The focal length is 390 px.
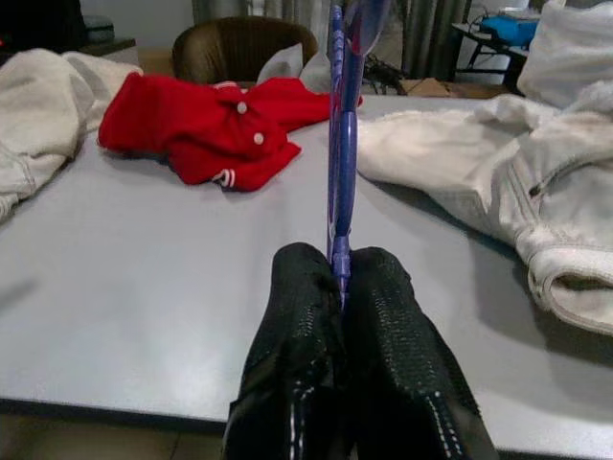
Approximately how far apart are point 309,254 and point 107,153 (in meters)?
0.494

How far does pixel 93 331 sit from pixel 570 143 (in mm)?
359

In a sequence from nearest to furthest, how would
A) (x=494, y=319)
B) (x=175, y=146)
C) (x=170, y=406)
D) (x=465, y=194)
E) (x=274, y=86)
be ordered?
(x=170, y=406)
(x=494, y=319)
(x=465, y=194)
(x=175, y=146)
(x=274, y=86)

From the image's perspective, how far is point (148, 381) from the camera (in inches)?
8.54

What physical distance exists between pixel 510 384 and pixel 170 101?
0.405m

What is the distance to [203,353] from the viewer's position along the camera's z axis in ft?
0.770

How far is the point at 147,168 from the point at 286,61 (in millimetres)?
1038

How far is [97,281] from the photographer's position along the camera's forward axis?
0.288 metres

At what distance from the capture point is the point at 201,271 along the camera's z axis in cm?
30.1

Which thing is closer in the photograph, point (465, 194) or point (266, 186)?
point (465, 194)

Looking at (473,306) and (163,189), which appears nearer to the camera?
(473,306)

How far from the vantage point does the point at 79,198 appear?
0.396 metres

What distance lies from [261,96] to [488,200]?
415 mm

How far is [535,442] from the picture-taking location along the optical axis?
19.4 centimetres

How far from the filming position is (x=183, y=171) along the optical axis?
42.9cm

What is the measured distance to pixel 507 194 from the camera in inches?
12.31

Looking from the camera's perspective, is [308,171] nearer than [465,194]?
No

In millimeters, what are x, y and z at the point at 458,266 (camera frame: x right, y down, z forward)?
(123, 33, 316)

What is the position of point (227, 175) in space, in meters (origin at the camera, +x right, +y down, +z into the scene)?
(-0.082, -0.052, 0.394)

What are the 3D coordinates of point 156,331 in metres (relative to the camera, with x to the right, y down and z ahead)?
(-0.098, 0.068, 0.249)

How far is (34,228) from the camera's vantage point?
1.142 ft

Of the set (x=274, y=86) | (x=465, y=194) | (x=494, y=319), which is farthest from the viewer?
(x=274, y=86)

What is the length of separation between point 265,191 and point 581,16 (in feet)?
1.123
